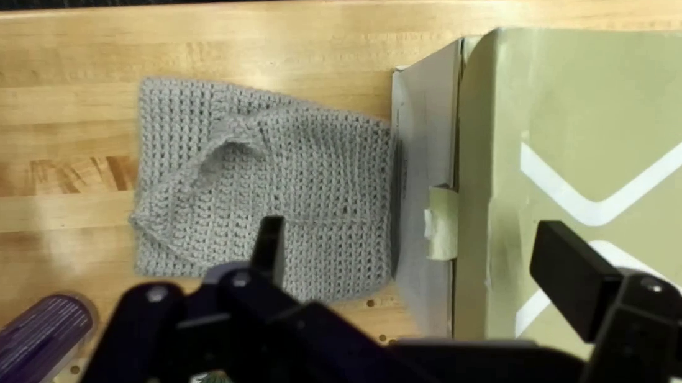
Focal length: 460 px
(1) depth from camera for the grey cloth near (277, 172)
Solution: ~31.4 centimetres.
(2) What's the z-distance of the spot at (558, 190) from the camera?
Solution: ~18.0 centimetres.
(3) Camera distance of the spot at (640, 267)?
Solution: ~19.7 centimetres.
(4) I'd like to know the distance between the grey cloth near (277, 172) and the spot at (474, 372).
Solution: ~24.1 centimetres.
